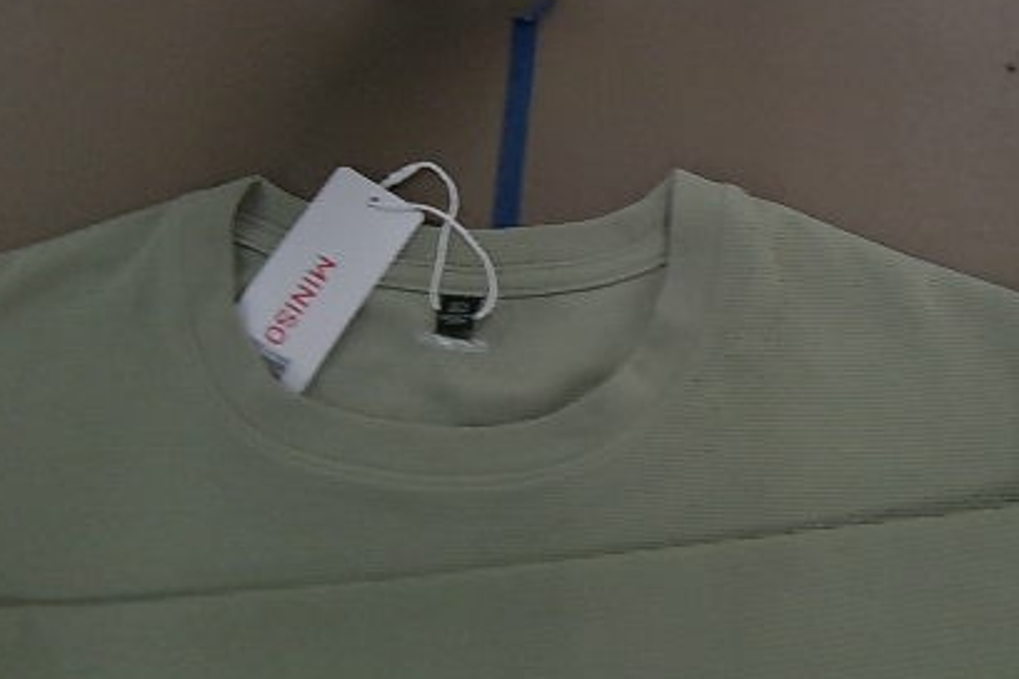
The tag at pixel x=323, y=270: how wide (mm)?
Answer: 39mm
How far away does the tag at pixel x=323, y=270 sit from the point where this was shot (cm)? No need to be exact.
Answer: 43cm
